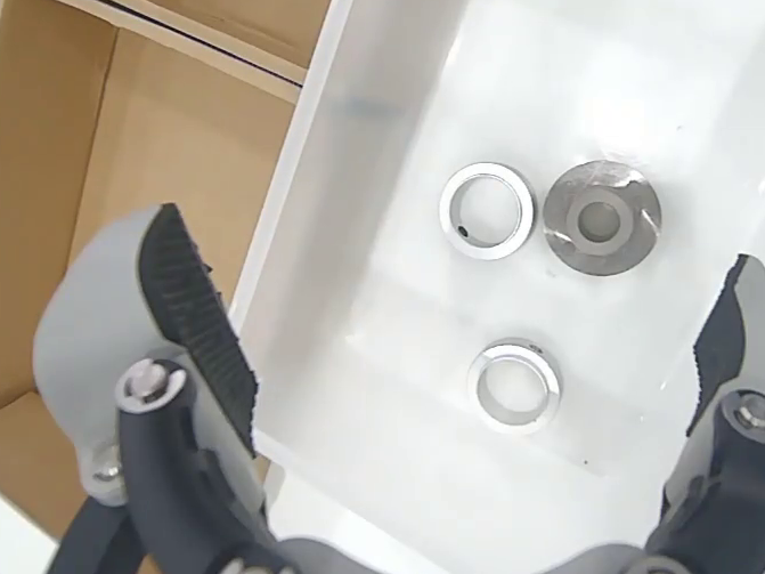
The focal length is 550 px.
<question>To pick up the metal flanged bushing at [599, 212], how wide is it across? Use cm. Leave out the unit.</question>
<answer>5.4</answer>
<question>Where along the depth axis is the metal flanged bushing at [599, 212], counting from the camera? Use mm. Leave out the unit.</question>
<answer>251</answer>
